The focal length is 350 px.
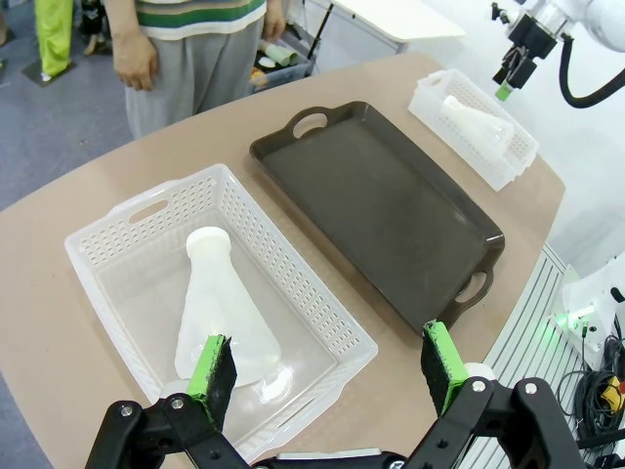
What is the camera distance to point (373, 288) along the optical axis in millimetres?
476

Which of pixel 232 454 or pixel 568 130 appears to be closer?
pixel 232 454

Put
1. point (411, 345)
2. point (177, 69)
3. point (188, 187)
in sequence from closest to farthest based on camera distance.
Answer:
point (188, 187) < point (411, 345) < point (177, 69)

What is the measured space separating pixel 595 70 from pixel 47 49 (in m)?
2.73

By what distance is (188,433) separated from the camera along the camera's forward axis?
0.08 meters

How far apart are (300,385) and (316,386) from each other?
1.9 centimetres

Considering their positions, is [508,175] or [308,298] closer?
[308,298]

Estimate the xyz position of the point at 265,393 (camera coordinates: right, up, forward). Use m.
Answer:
(-0.052, -0.173, 0.368)

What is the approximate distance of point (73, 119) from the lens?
1.49 m

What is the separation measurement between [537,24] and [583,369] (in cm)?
80.8

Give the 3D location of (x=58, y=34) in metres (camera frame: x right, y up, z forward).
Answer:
(-1.442, 1.158, 1.382)

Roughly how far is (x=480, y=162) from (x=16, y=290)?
827mm

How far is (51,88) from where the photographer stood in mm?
1540

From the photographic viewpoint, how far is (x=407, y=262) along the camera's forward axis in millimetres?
509

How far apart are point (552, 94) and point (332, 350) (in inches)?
55.17

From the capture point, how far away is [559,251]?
140.8cm

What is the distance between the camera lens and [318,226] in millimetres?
478

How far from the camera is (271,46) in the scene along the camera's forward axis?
2021 mm

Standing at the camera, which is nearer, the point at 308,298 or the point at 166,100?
the point at 308,298

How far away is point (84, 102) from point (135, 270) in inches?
68.47

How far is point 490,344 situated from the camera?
48.3 cm

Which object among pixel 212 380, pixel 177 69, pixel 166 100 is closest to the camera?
pixel 212 380

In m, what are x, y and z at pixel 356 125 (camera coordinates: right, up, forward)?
(0.085, 0.211, 0.636)
